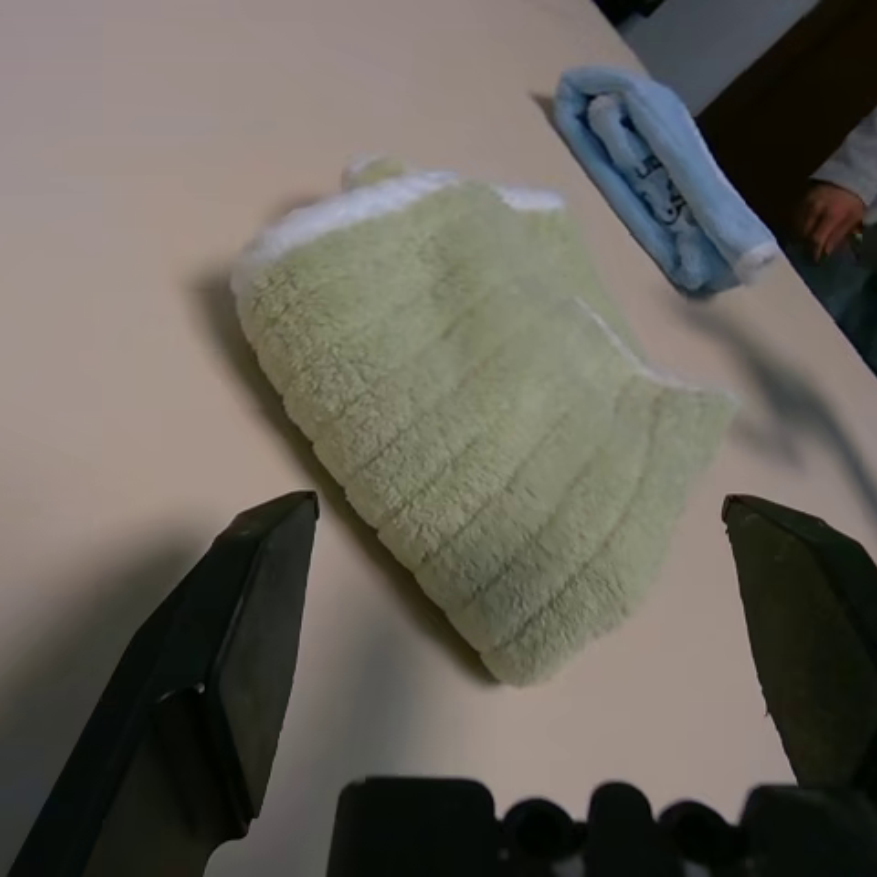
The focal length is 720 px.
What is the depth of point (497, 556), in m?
0.167
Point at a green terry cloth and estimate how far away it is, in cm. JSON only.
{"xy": [413, 402], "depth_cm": 17.0}
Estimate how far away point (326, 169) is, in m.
0.248
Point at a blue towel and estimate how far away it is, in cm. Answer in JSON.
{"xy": [625, 126], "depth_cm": 43.0}
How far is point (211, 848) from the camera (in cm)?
9.0
